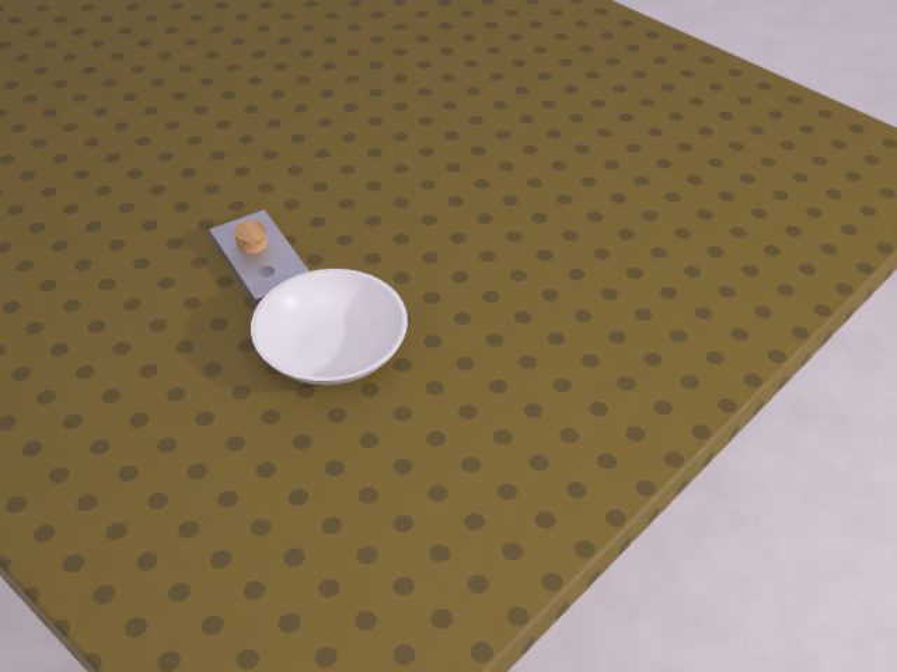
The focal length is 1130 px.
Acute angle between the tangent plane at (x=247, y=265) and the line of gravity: 90°
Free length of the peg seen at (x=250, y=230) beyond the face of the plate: 12 millimetres
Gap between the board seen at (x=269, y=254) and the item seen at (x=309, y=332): 14 millimetres
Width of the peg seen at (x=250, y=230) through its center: 23 millimetres
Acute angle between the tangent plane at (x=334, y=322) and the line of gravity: 89°
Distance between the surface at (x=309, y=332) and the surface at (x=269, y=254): 80 millimetres
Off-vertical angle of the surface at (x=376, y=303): 40°
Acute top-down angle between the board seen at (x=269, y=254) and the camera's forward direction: 31°
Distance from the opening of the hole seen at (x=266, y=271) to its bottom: 5 millimetres
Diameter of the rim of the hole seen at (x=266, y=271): 12 millimetres
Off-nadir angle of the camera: 43°
